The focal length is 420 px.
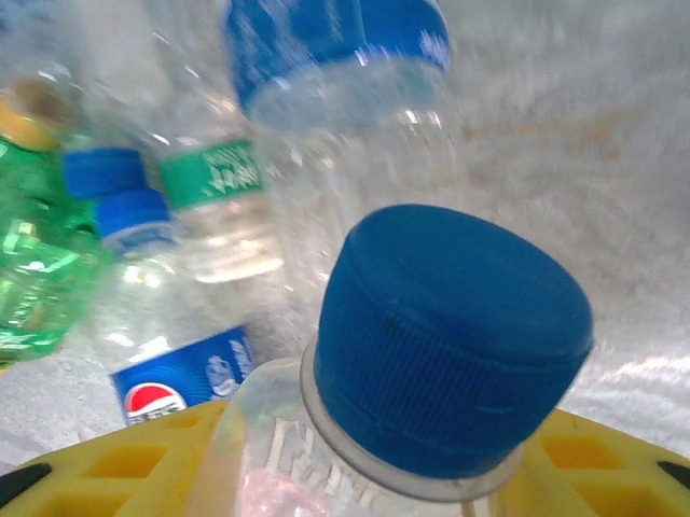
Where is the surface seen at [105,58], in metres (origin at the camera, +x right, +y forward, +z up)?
(-0.088, 0.152, 0.073)

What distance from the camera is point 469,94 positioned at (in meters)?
0.139

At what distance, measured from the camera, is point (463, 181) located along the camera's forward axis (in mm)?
144

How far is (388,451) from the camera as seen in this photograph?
5.5 centimetres

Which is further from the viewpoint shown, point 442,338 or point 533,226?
point 533,226

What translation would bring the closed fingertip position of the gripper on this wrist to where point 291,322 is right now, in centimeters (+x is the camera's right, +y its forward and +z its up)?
(-2.5, 9.3, 0.7)

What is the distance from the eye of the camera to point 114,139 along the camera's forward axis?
6.80 inches

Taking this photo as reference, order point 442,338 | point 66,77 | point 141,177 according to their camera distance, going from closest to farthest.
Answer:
point 442,338, point 66,77, point 141,177

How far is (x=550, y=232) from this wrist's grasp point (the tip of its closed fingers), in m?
0.089

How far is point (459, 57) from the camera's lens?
0.456 feet

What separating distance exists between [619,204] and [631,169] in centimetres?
1.0

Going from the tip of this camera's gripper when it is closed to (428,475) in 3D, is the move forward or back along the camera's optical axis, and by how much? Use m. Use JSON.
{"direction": "back", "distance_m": 0.038}

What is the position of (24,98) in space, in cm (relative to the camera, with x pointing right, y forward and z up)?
(-13.2, 17.1, 6.6)

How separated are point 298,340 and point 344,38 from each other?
5.02 inches

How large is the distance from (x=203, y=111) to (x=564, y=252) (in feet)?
0.417

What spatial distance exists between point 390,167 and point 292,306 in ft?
0.242

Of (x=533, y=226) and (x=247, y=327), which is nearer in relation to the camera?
(x=533, y=226)

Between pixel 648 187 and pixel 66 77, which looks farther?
pixel 66 77

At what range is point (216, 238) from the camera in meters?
0.151

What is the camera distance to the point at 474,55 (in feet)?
0.449

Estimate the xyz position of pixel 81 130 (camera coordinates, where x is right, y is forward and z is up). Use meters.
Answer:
(-0.109, 0.171, 0.053)

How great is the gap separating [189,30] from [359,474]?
19.5cm

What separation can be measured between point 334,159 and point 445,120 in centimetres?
4.4

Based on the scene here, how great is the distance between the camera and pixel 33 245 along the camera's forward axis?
7.24 inches

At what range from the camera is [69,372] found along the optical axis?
0.274 meters

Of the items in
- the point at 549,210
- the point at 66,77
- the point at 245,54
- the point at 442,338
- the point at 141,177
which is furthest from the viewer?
the point at 141,177

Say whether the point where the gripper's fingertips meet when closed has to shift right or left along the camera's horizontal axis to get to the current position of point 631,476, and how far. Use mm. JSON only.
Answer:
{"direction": "right", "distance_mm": 39}
